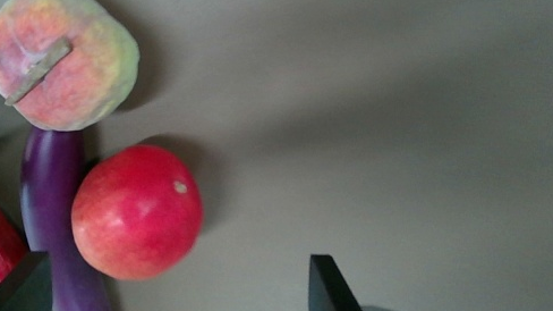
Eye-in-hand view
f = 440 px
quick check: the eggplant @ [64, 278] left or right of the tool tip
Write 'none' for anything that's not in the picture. Left
